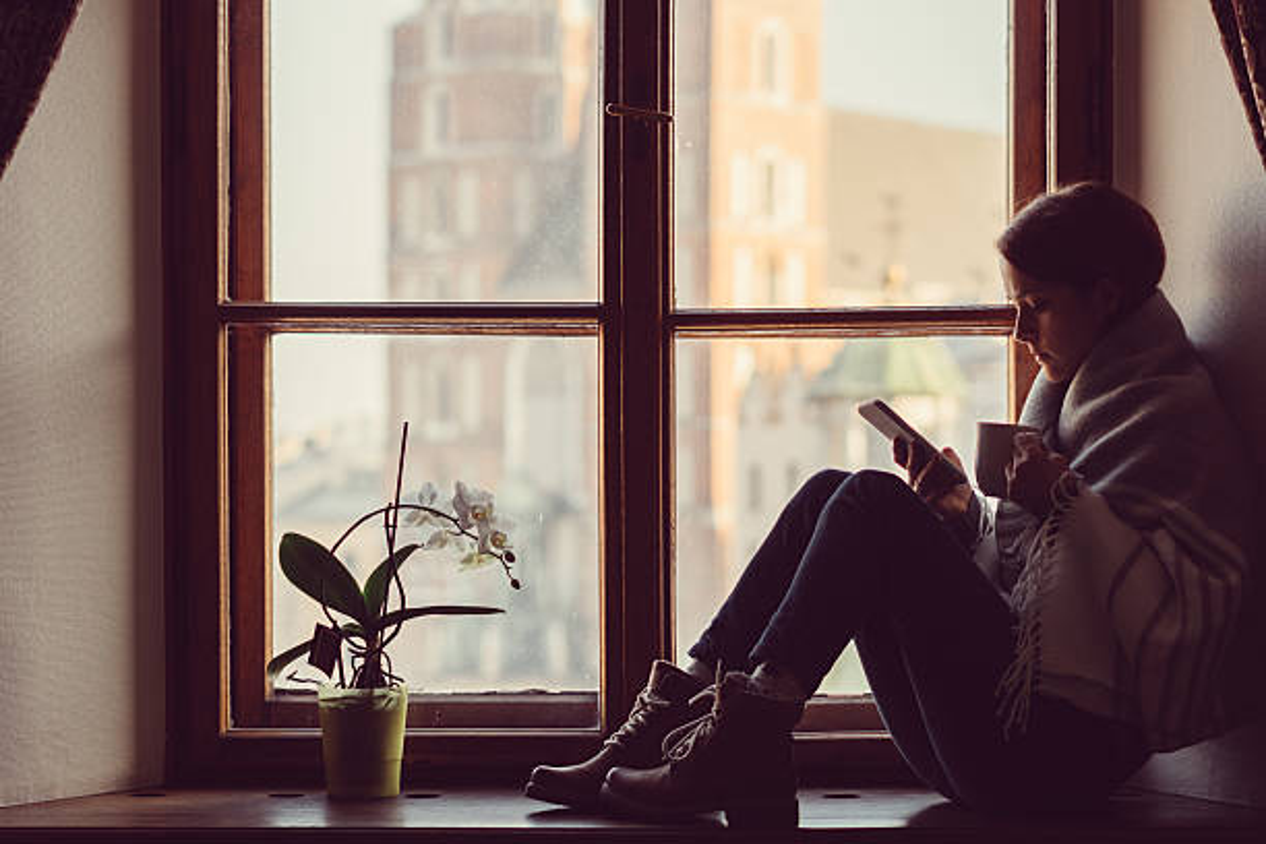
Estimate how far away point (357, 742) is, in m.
4.25
